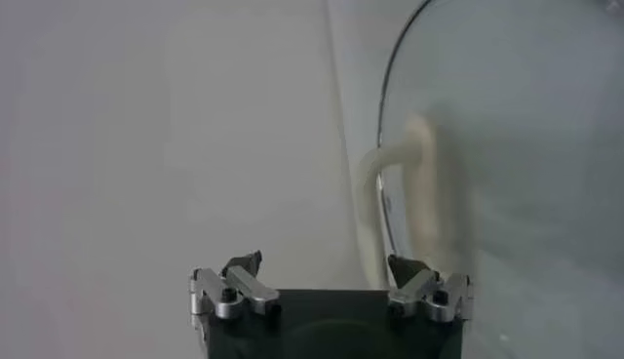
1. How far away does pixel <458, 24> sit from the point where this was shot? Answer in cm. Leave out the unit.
19.3
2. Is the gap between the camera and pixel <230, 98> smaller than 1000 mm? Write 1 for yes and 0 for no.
1
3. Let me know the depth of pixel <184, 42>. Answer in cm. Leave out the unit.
46.9
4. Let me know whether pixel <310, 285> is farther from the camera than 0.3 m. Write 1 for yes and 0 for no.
1
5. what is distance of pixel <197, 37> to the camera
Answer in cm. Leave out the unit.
47.0
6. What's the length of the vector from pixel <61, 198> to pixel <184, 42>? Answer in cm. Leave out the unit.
30.9
